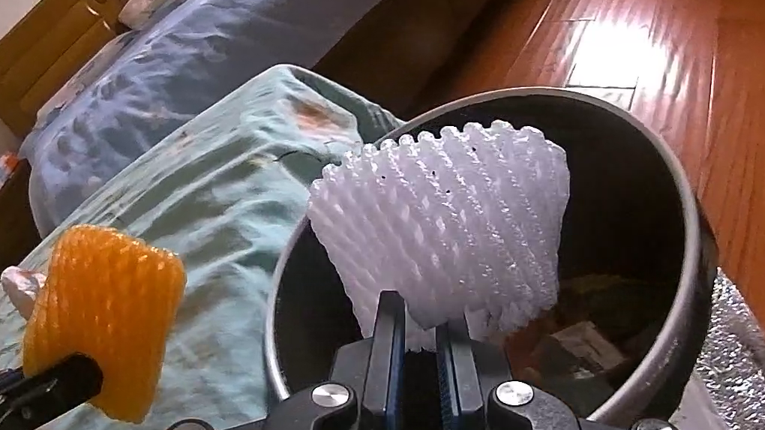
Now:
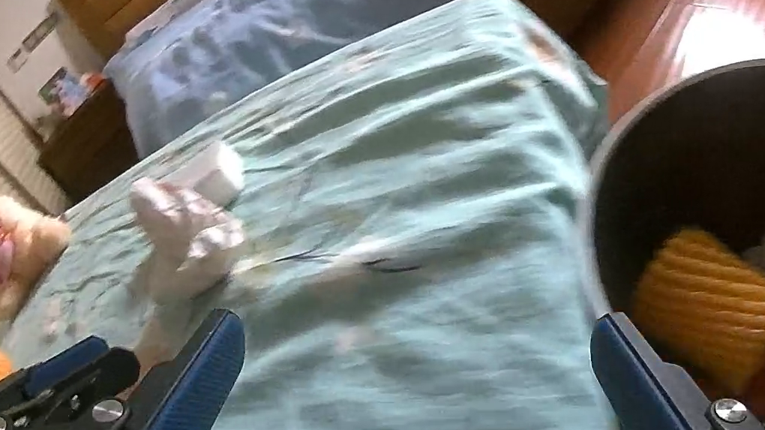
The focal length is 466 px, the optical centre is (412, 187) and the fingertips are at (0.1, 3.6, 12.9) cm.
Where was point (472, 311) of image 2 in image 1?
[186, 352]
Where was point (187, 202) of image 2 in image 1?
[39, 283]
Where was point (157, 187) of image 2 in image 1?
[19, 273]
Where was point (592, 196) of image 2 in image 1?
[285, 256]
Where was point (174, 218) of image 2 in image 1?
[32, 297]
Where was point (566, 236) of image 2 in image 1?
[252, 291]
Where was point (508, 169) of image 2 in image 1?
[228, 239]
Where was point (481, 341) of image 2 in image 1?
[187, 374]
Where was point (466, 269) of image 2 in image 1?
[189, 321]
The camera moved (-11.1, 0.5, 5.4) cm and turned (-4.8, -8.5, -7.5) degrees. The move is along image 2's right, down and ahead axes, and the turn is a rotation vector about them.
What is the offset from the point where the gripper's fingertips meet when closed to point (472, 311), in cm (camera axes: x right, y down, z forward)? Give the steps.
Same point in image 1: (186, 352)
Lens distortion: too large to triangulate
Depth by eye ≈ 16.7 cm
Right of the camera ≈ 2.2 cm
Down from the camera ≈ 4.6 cm
From the fingertips = (right, down, depth) − fingertips = (2.2, 4.6, 16.7) − (0.1, 3.6, 12.9) = (2.1, 1.0, 3.8) cm
If I closed now, would that point be between the fingertips? no
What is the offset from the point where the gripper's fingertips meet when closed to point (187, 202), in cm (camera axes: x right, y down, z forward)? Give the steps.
Same point in image 1: (39, 283)
Lens distortion: too large to triangulate
Depth by eye ≈ 24.3 cm
Right of the camera ≈ -12.8 cm
Down from the camera ≈ 0.9 cm
From the fingertips = (right, down, depth) − fingertips = (-12.8, 0.9, 24.3) − (0.1, 3.6, 12.9) = (-12.9, -2.7, 11.4) cm
If I closed now, would that point be between the fingertips? no
